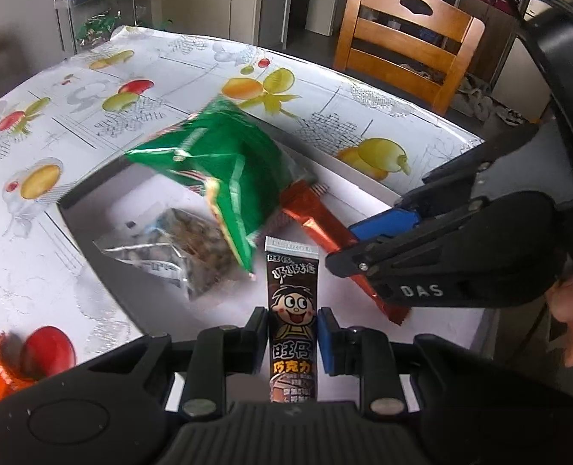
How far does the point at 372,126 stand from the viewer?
0.353m

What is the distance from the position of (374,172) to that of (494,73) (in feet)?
11.145

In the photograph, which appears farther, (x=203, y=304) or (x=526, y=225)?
(x=203, y=304)

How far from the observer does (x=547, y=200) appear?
0.255 ft

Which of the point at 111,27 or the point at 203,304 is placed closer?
the point at 203,304

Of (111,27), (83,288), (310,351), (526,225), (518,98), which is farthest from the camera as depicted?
(518,98)

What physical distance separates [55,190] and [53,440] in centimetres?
30.2

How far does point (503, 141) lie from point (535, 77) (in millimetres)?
3286

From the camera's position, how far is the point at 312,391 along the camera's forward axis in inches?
5.11

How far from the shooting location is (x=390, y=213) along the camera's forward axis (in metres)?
0.188

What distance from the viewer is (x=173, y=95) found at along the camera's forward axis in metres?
0.375

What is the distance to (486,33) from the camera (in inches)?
91.53

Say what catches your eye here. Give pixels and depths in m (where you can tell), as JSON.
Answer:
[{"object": "wire rack", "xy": [92, 10]}, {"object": "wooden chair", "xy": [406, 43], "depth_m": 0.791}, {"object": "white box", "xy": [85, 227], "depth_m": 0.223}, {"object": "brown cartoon-face chocolate tube", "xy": [293, 295], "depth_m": 0.148}]

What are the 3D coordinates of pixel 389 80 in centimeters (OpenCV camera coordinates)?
(32.1, -48.0, 87.9)

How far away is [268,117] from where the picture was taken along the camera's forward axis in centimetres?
35.3

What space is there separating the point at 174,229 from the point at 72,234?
78 mm

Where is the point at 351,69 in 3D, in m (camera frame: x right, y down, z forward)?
(0.208, -0.526, 0.909)

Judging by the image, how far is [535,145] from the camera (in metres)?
0.109
